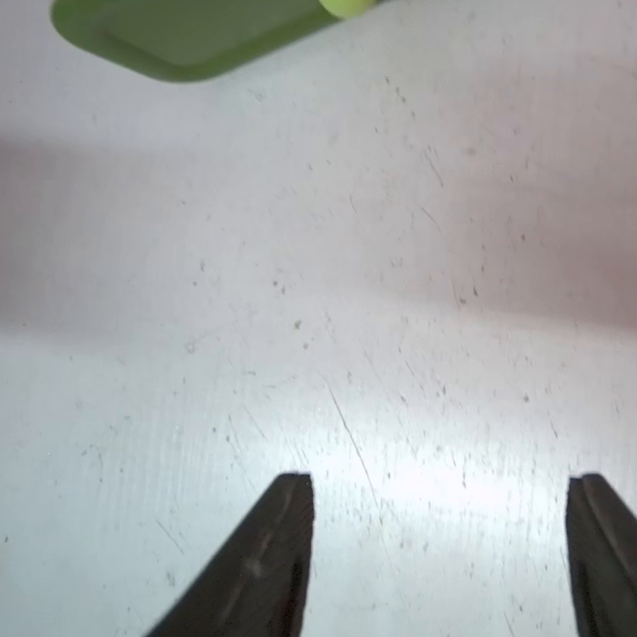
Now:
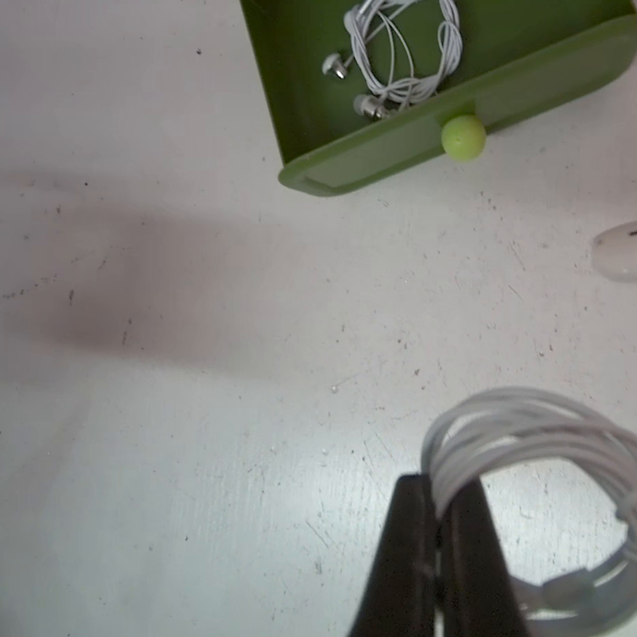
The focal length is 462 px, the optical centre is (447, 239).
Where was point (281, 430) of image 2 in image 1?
[123, 401]
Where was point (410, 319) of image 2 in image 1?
[289, 254]
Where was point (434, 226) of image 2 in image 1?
[323, 127]
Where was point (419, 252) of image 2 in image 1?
[303, 163]
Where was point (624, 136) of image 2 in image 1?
out of view
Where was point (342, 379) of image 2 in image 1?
[201, 334]
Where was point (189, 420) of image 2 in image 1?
[7, 388]
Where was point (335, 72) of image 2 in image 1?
out of view
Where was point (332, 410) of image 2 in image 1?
[188, 375]
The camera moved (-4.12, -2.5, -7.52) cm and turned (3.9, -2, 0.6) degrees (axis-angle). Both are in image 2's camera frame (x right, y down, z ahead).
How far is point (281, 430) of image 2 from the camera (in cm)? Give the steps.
Match in image 1: (123, 401)
Lens distortion: small, but non-square pixels can throw off triangulation
Depth: about 30.0 cm
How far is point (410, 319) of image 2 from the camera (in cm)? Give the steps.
Match in image 1: (289, 254)
Lens distortion: small
Without the rotation = (289, 254) rotated by (-3.9, 2, -0.6) degrees = (306, 287)
Shift in x = 306 - 410 = -104 px
Pixels from centre = 306 - 447 = -141 px
Depth = (focal length * move right - pixels from centre * move ahead) / shift = (462 * (-4.12) - (-141) * (-7.52)) / (-104) = (-1903.44 - 1060.32) / (-104) = -2963.76 / (-104) = 28.5 cm
